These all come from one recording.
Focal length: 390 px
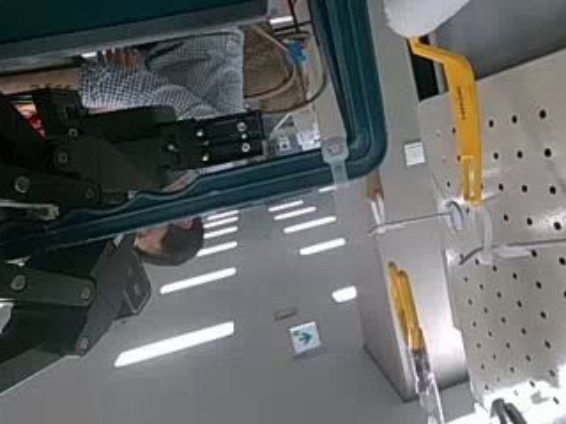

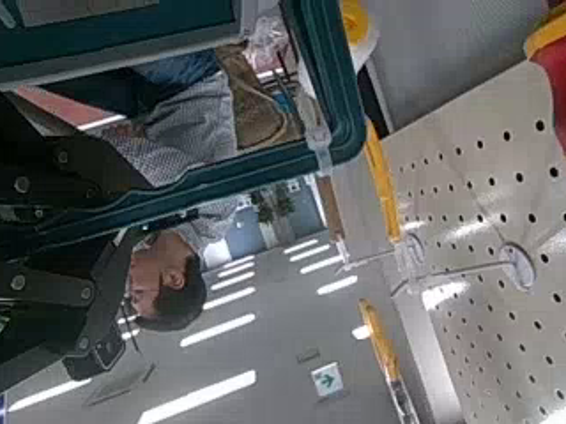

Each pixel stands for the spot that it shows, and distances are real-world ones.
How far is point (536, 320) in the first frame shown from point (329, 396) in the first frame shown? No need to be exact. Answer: About 2.5 meters
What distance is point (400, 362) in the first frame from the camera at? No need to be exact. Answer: About 2.2 meters
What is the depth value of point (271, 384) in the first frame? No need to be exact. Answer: About 2.8 meters
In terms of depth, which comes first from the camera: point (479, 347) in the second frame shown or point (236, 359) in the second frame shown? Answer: Point (479, 347) in the second frame shown
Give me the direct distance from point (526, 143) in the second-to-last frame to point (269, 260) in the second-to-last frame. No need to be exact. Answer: About 3.8 meters
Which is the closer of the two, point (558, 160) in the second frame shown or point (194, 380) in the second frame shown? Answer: Point (558, 160) in the second frame shown
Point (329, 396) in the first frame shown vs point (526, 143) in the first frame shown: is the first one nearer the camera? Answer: Nope
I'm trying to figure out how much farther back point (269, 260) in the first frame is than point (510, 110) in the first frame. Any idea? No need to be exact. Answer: About 3.7 meters
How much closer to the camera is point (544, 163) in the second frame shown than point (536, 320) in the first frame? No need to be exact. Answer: 0.1 meters
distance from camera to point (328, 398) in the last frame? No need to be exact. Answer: About 2.8 meters
